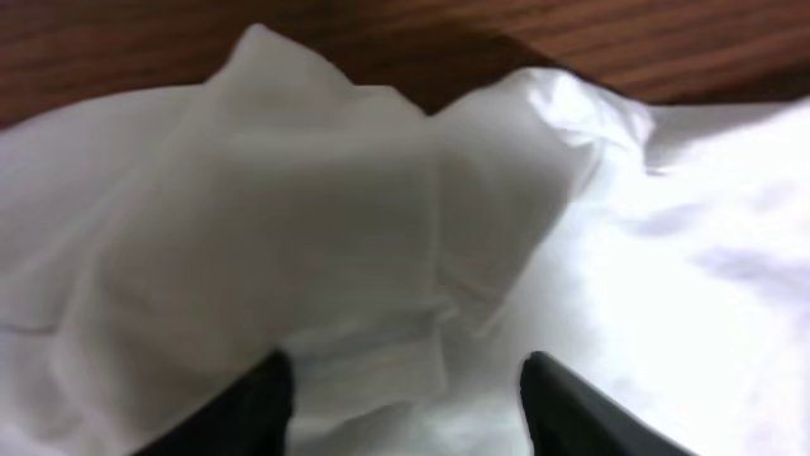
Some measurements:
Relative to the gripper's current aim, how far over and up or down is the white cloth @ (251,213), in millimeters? 37 millimetres to the left, then 32 millimetres up
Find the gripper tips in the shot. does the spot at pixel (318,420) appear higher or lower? lower
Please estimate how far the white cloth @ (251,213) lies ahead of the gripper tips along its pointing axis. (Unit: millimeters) 20 millimetres
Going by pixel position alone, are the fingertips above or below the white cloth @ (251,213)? below
